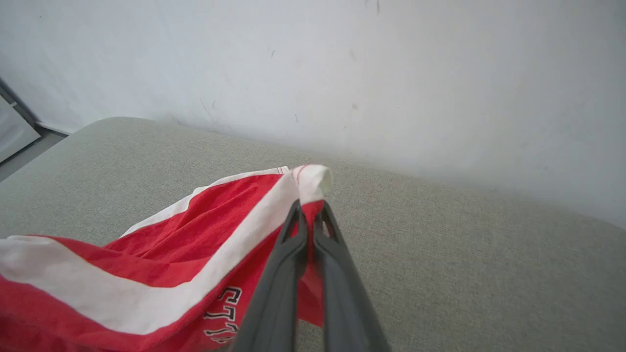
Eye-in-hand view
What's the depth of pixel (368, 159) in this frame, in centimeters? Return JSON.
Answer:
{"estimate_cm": 49.8}
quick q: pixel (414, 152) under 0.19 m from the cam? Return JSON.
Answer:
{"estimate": false}
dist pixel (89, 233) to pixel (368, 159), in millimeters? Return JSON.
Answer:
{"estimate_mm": 468}
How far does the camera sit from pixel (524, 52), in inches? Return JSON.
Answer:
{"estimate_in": 10.9}
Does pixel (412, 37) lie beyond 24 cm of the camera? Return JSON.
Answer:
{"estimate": true}
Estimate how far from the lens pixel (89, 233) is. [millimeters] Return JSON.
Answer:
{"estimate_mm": 315}
